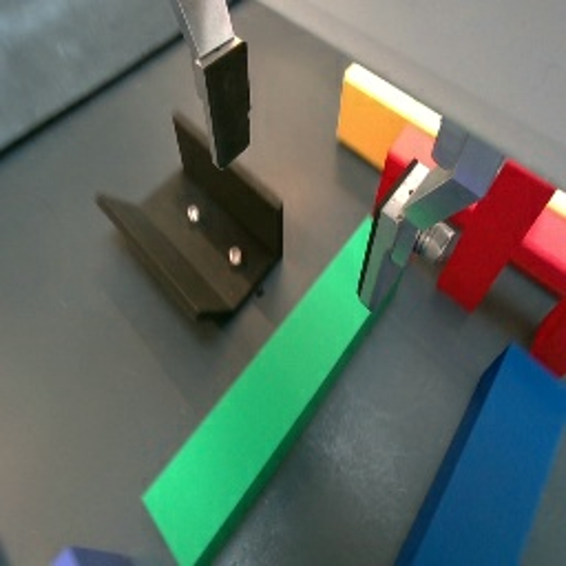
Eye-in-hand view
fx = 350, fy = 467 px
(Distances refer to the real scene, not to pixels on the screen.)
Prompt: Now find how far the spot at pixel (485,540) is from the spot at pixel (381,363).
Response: around 10cm

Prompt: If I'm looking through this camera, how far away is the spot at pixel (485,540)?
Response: around 17cm

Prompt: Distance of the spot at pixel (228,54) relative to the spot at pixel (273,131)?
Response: around 22cm

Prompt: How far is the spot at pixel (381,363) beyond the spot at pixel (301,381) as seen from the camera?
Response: around 4cm

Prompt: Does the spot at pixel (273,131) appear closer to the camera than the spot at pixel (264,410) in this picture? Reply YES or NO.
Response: NO

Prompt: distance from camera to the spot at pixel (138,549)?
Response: around 20cm

